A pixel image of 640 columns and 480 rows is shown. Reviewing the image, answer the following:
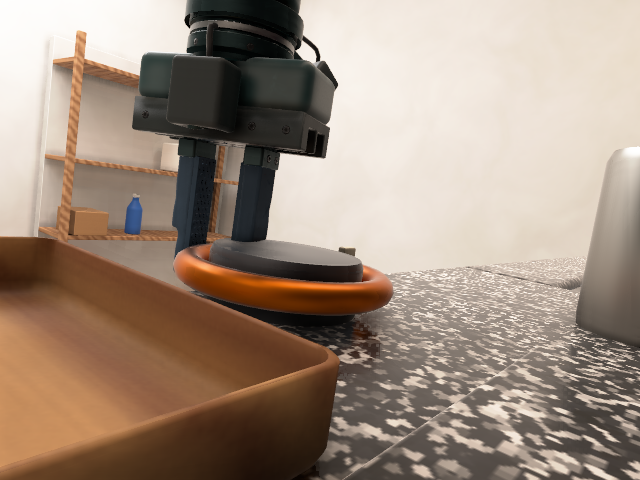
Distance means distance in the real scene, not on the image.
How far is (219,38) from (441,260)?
7.707ft

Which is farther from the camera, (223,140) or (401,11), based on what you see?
(401,11)

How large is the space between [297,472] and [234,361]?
0.043 metres

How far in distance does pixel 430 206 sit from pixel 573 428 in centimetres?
245.0

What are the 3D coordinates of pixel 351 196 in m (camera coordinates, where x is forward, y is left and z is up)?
(2.845, -0.193, 0.266)

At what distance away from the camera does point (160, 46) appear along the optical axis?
2986mm

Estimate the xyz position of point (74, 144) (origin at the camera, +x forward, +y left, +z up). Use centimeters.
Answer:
(236.2, 124.8, 48.5)

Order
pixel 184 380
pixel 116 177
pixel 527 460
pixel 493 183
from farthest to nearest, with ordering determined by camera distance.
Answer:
pixel 116 177 > pixel 493 183 > pixel 184 380 > pixel 527 460

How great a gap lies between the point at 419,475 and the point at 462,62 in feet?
8.585

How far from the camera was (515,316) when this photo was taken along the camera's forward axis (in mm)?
338

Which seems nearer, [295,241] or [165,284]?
[165,284]

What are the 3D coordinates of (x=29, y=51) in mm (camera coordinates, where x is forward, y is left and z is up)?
(2432, 1520, 986)

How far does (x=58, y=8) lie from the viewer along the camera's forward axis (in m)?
2.501

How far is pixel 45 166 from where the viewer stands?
253.2cm

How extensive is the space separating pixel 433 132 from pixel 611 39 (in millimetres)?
870

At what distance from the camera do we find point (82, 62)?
232.4 cm

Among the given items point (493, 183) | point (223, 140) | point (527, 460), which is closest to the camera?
point (527, 460)

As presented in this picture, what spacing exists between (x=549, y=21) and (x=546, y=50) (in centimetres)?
13.3

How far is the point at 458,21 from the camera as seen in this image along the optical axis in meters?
2.439

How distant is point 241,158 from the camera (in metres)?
3.460

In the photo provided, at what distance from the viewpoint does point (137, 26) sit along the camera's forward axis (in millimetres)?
2849

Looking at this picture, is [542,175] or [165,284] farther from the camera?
[542,175]

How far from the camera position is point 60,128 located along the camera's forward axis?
8.389 ft
